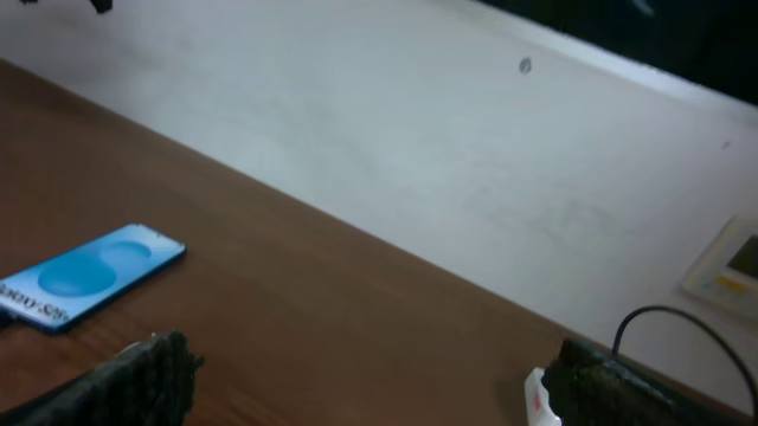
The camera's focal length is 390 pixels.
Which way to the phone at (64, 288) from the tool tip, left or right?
Left, judging by the image.
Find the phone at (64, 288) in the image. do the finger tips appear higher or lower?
In the image, the finger tips appear lower than the phone at (64, 288).
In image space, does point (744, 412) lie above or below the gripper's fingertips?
Point (744, 412) appears below the gripper's fingertips in the picture.
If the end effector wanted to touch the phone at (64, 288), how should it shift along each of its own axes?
The gripper should go 26.7 centimeters left, 12.3 centimeters down and 19.4 centimeters forward.
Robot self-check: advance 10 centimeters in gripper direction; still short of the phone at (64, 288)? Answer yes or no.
Yes
